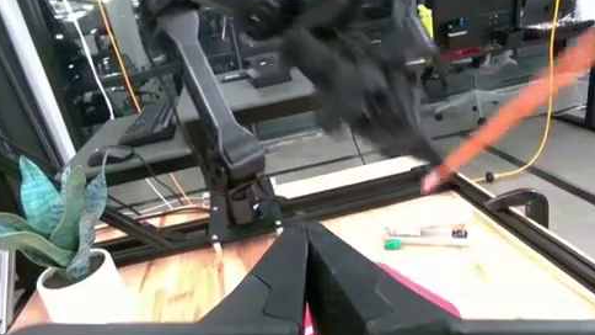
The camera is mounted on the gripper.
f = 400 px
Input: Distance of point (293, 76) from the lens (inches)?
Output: 46.6
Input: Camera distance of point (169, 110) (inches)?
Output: 49.9
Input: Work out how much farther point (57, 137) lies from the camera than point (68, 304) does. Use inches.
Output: 102.8
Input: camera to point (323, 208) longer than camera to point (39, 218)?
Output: yes
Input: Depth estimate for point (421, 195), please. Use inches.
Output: 27.8
